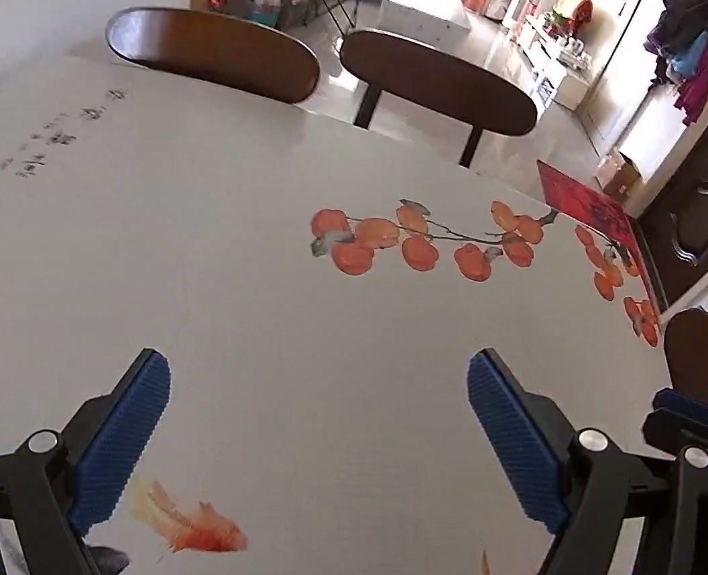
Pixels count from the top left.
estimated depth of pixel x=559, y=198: 2221 millimeters.
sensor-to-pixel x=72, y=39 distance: 771 millimeters.
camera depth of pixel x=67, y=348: 268 millimeters.
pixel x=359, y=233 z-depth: 442 millimeters.
